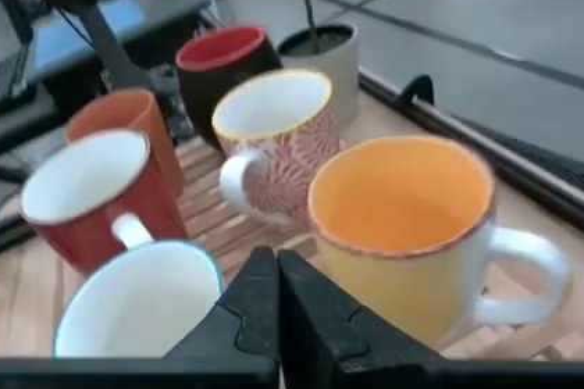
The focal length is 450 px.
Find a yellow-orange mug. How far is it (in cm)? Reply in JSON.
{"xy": [410, 229], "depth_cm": 26.6}
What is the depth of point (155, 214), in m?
0.289
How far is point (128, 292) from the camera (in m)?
0.231
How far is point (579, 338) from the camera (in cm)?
39.1
